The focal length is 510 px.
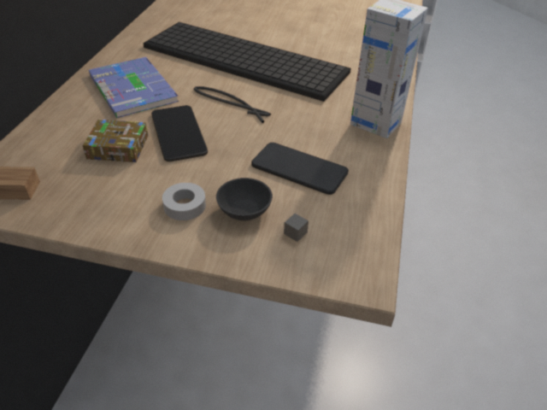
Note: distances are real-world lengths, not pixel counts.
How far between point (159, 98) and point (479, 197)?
1609mm

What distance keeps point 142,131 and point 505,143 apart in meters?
2.068

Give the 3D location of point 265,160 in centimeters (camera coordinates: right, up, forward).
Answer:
(-1.3, 7.2, 81.4)

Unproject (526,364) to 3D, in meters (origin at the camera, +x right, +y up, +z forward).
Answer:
(0.778, -0.491, 1.560)

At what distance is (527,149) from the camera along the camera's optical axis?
238.3 centimetres

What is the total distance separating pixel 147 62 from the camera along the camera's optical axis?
3.393ft

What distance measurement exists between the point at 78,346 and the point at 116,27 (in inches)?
36.50

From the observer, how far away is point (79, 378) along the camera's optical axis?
1494 mm

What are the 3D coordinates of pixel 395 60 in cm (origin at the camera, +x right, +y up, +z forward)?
(18.9, 22.5, 78.7)

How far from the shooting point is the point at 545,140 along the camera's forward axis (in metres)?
2.438

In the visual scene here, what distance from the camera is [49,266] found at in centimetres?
128.8

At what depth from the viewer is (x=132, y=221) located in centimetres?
71.8

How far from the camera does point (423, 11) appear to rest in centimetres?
76.3

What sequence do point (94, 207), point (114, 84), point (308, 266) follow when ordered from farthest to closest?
point (114, 84) → point (94, 207) → point (308, 266)

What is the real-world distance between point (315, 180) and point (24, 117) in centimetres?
69.5

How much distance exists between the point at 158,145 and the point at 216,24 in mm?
491

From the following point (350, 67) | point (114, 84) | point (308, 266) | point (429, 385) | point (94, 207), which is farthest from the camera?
point (429, 385)

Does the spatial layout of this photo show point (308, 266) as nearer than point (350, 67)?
Yes

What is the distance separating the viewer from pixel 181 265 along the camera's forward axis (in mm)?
661

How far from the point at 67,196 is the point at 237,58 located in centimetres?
47.5

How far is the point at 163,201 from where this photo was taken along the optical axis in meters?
0.722

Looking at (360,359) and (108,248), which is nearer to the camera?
(108,248)
